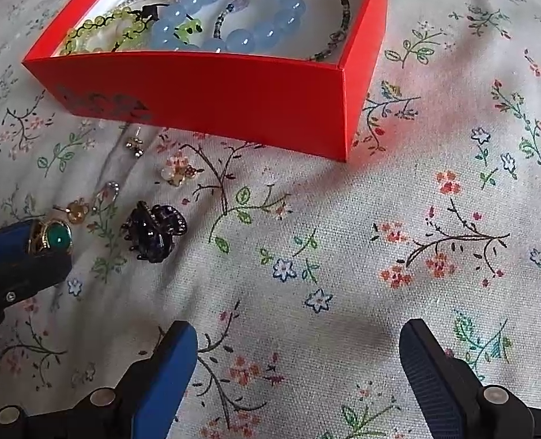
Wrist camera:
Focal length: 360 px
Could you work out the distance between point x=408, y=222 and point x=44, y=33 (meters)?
approx 0.218 meters
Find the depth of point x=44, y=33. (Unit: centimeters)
About 15.5 centimeters from the camera.
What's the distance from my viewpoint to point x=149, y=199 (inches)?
It's roughly 6.3 inches from the lens.
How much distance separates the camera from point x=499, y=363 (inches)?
4.3 inches.
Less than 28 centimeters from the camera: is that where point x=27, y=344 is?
Yes.
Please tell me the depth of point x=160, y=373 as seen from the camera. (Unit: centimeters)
That's 8.6 centimeters.
